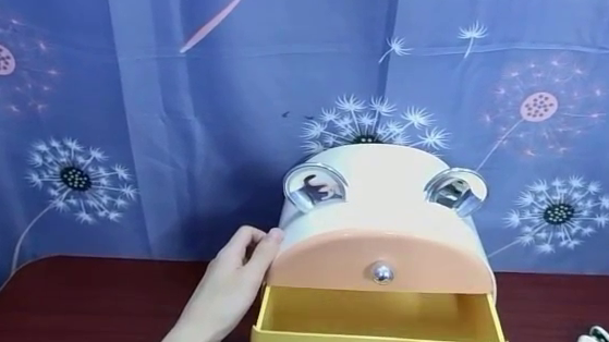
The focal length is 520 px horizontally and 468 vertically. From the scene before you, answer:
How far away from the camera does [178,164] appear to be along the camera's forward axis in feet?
2.155

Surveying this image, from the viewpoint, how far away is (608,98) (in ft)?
1.827

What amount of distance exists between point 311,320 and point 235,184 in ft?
0.706

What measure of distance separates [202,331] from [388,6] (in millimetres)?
374

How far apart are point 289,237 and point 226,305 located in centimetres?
8.8

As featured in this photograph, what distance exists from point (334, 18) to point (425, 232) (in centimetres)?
28.4

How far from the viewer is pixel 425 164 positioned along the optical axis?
589 millimetres

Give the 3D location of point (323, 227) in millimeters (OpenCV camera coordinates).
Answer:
(23, 72, 618)

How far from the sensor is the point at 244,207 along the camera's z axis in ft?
2.293

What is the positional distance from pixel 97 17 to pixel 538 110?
0.497 m

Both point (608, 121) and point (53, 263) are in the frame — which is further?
point (53, 263)

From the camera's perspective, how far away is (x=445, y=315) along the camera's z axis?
1.869ft

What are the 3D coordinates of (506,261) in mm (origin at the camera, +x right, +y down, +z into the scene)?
(287, 143, 729)

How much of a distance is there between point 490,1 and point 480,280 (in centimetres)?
31.0

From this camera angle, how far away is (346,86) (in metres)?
0.578

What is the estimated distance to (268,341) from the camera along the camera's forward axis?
0.472 meters

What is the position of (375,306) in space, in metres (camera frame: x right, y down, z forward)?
(0.077, 0.159, 0.568)

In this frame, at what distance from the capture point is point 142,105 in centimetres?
60.5

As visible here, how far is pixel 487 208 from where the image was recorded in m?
0.673
